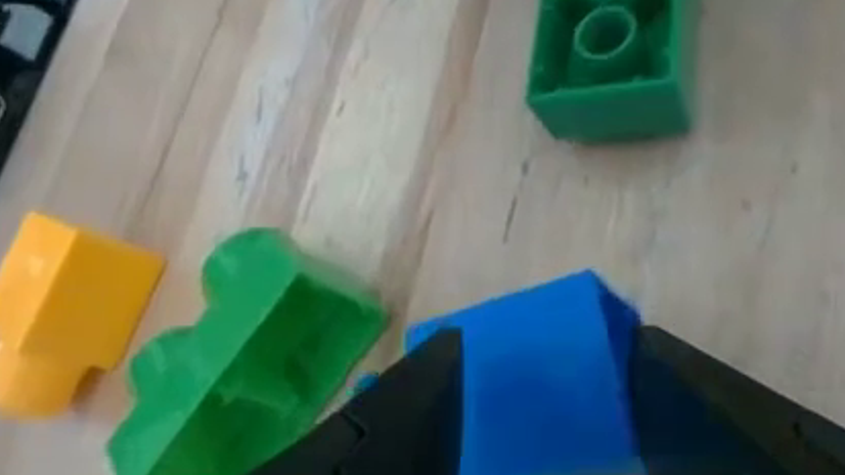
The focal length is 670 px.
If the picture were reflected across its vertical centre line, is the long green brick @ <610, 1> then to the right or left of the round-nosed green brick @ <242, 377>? left
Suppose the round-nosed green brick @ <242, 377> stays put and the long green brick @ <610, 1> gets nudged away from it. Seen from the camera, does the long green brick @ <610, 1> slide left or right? right
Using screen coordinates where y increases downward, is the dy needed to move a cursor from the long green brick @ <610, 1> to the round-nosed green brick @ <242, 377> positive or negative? positive
